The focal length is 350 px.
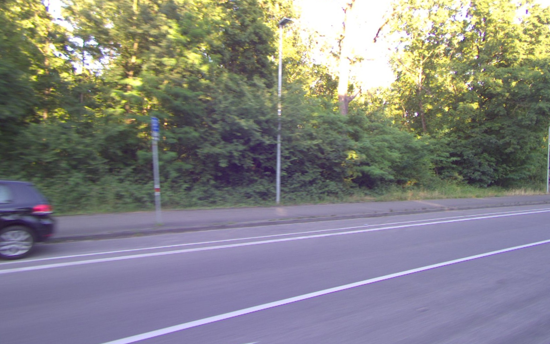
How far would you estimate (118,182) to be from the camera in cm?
1411

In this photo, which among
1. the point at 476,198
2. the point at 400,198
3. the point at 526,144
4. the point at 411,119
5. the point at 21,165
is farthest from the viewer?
the point at 411,119

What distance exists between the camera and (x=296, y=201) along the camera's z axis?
17.4 m

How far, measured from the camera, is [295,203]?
1710 centimetres

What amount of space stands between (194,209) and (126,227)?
13.7 ft

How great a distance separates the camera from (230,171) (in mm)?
17596

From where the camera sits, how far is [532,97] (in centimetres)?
2884

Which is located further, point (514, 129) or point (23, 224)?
point (514, 129)

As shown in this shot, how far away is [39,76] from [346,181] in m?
18.0

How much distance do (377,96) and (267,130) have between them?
24.4m

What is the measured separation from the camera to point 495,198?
79.8 ft

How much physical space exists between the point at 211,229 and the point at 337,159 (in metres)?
11.2

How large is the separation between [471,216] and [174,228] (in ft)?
37.9

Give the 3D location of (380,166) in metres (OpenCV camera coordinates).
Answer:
(6.69, -0.36, 22.40)

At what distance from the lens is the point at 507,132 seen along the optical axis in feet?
98.9

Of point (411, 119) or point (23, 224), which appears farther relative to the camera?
point (411, 119)

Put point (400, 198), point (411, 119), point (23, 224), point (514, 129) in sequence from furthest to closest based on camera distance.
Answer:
point (411, 119) → point (514, 129) → point (400, 198) → point (23, 224)

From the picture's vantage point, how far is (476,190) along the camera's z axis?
27564mm

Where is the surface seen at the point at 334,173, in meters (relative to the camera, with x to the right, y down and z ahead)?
(3.41, 0.08, 20.25)

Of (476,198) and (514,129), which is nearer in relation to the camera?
(476,198)

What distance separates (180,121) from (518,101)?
29036 mm

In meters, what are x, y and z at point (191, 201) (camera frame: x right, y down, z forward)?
(-3.54, 1.19, 14.48)

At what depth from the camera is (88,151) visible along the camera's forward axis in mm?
13423
